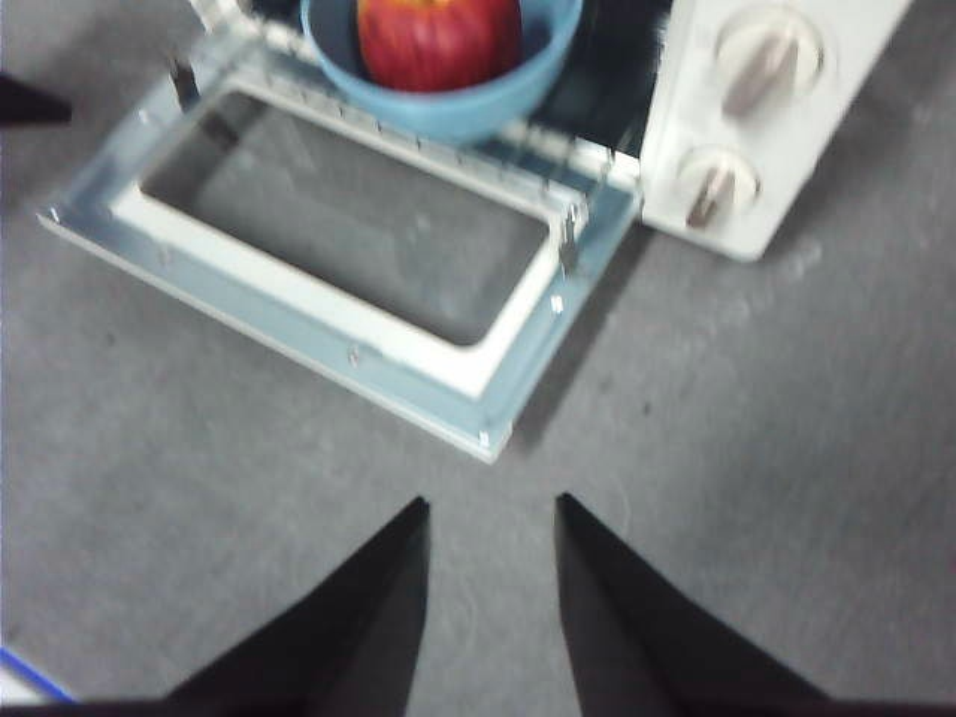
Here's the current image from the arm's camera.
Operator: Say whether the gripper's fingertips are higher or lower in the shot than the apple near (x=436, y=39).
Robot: lower
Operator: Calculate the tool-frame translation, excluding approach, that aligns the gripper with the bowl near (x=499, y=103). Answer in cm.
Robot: right by 0.3 centimeters and up by 6.9 centimeters
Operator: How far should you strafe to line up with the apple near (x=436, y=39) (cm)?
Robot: left by 2.2 centimeters
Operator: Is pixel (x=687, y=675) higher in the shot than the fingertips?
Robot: no
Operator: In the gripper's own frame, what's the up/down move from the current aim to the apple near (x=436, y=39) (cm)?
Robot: up by 9.3 centimeters
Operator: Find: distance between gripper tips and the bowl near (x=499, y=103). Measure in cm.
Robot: roughly 20.6 centimeters
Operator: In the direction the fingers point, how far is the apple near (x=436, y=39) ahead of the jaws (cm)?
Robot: roughly 19.8 centimeters
